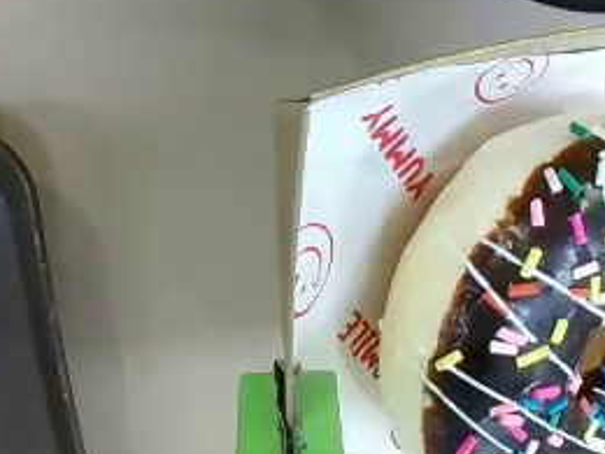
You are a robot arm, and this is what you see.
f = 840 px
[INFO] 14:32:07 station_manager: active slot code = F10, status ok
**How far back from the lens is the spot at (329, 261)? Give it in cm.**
15.1cm

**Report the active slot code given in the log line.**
F10

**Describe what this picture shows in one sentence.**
A chocolate-iced donut with colourful sprinkles sits in a cardboard box lined with white paper printed in red, with green gripper pads at the box's edge and part of a dark tray on the left.

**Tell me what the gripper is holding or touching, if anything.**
The side wall of a cardboard box

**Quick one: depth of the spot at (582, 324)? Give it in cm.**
15.8cm

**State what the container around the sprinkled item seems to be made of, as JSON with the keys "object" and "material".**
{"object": "box", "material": "cardboard"}

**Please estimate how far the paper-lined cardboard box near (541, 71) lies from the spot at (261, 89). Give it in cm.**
18.6cm

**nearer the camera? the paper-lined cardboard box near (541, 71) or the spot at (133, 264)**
The paper-lined cardboard box near (541, 71)

